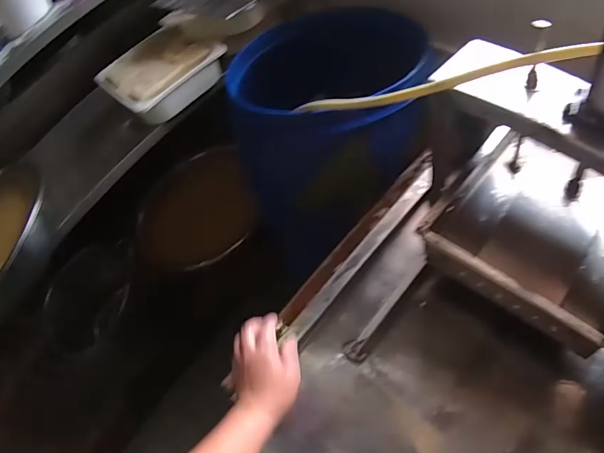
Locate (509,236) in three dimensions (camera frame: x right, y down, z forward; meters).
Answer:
(0.335, 0.010, 0.667)

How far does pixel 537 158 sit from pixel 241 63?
2.474ft

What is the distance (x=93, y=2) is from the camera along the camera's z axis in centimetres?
84.0

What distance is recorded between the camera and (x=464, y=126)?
0.873 metres

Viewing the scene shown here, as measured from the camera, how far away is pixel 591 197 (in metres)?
0.666

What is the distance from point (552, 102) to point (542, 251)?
0.246 metres

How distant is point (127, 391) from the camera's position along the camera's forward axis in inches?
63.68

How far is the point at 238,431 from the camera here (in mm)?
487

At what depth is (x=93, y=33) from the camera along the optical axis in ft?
5.257

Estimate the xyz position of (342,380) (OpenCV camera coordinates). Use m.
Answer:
(0.062, 0.250, 0.694)

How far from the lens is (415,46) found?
1009mm

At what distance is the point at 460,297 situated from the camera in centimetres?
74.5

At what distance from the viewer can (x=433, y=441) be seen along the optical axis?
23.35 inches

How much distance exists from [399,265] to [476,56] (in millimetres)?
403

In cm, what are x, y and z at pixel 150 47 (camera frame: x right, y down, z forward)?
(-50.0, -57.9, 128.4)
